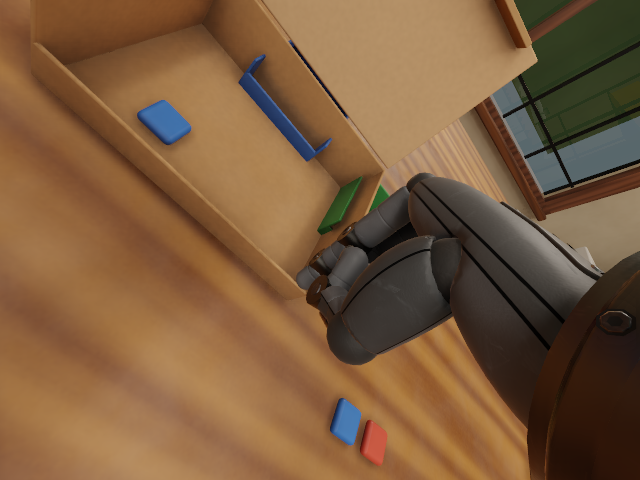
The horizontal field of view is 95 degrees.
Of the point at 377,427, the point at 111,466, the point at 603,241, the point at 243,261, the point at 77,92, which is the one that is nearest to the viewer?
the point at 111,466

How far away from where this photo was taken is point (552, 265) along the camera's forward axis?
0.059 m

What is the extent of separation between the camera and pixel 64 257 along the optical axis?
15.7cm

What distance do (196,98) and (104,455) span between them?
0.245 metres

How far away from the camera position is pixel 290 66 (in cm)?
26.9

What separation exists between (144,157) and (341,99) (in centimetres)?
18.0

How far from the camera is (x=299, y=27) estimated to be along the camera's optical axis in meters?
0.251

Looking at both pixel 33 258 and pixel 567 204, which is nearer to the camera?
pixel 33 258

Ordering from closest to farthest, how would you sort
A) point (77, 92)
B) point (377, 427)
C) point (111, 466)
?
1. point (111, 466)
2. point (77, 92)
3. point (377, 427)

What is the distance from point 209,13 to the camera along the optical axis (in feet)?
0.865

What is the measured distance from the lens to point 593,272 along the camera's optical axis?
58 mm

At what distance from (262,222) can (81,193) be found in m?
0.121

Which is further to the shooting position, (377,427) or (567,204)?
(567,204)

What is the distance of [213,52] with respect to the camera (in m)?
0.271

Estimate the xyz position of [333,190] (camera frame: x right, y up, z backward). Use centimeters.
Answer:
(1.5, 5.6, -33.2)

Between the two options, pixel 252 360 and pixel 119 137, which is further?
pixel 252 360

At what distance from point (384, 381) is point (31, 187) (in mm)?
313

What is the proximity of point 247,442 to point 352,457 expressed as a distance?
0.338 feet

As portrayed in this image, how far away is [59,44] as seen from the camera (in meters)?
0.167

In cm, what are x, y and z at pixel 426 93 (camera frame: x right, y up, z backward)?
(9.7, 13.4, -26.7)

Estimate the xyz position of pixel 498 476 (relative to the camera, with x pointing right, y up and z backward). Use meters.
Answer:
(0.240, -0.318, -0.393)

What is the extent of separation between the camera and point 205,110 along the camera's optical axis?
0.804ft

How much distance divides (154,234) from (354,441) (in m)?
0.223
